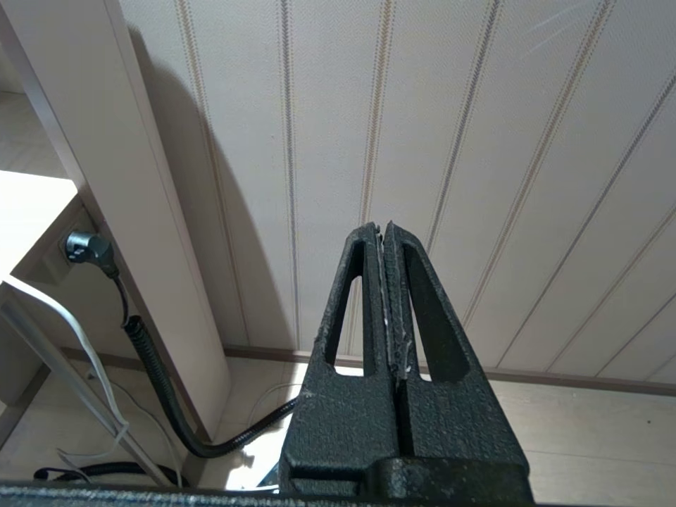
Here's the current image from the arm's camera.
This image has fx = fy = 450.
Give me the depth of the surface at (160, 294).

Approx. 65.0 cm.

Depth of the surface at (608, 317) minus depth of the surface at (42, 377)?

Approx. -22.7 cm.

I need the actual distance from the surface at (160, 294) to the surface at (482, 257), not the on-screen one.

Approx. 52.2 cm.

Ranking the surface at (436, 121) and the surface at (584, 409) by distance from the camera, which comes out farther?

The surface at (584, 409).

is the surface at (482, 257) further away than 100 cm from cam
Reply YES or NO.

NO.

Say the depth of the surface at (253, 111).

Approx. 62.8 cm.

